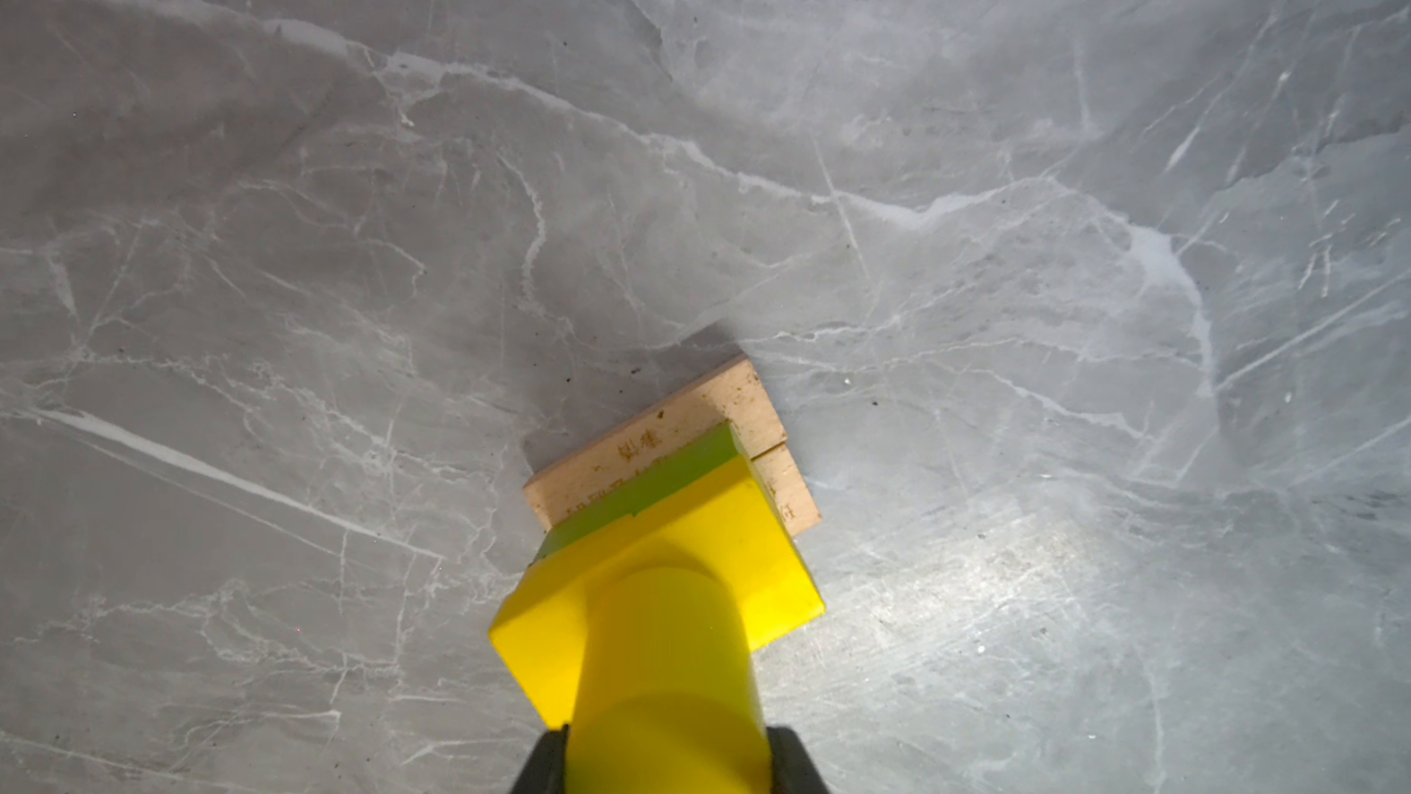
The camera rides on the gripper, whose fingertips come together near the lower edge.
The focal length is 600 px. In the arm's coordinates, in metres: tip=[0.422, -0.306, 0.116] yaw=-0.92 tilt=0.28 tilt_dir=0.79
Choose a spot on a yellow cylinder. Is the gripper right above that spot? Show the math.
Yellow cylinder: at (668, 763)
Going straight down, the gripper lands at: (663, 769)
Error right in the image ≈ 0.001 m
Error up in the image ≈ 0.010 m
Image right, in the arm's axes = (cos(yaw), sin(yaw)) = (cos(-0.92), sin(-0.92)) = (0.606, -0.796)
Image up, in the arm's axes = (-sin(yaw), cos(yaw)) = (0.796, 0.606)
Move = error right · image right + error up · image up = 0.001 · (0.606, -0.796) + 0.010 · (0.796, 0.606) = (0.009, 0.005) m
Goal = tip + move = (0.422, -0.306) + (0.009, 0.005) = (0.431, -0.301) m
Length of the move = √(0.009² + 0.005²) = 0.010 m
Lined up (within 0.02 m)? 0.010 < 0.02, so yes
